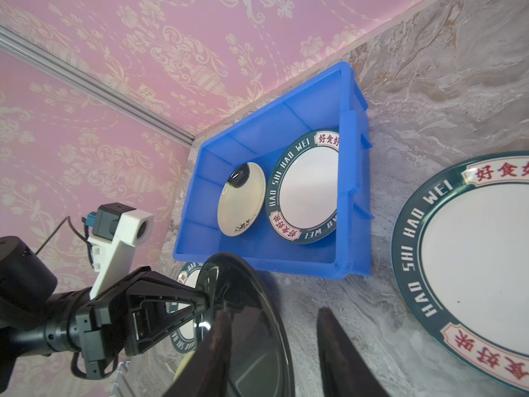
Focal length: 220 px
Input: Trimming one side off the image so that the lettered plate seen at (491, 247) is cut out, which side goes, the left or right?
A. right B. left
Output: A
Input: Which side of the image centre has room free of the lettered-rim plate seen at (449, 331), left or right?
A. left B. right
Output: A
